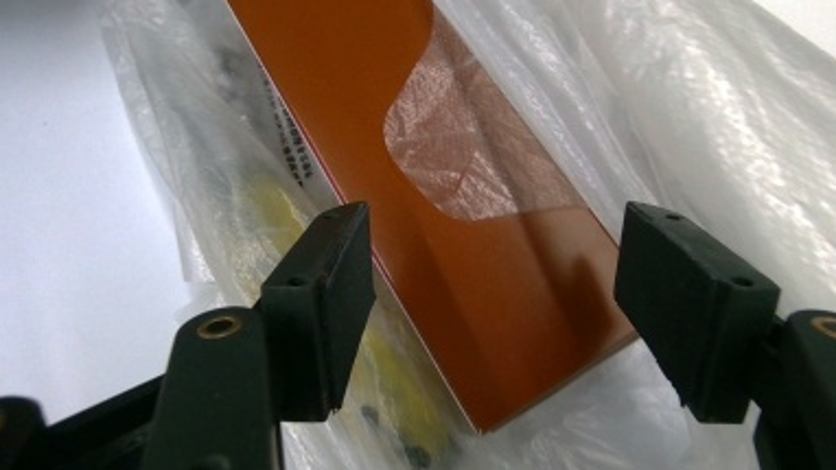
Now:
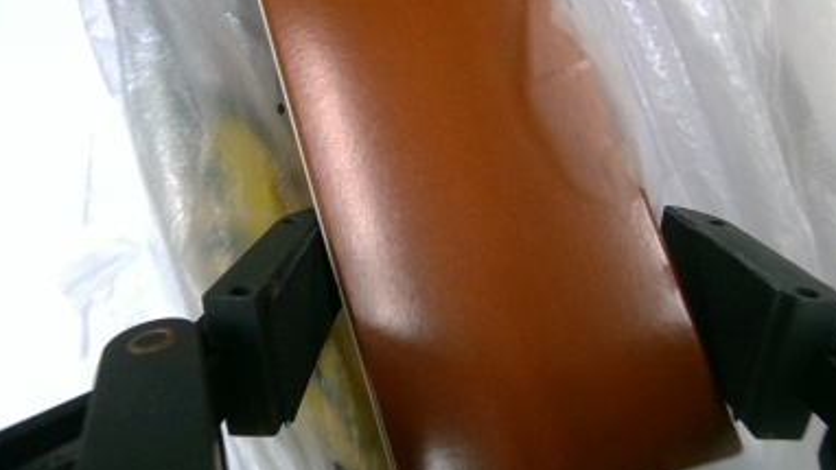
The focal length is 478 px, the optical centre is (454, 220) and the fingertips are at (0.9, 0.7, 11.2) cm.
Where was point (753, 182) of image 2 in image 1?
[623, 192]
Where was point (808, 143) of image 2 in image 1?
[658, 171]
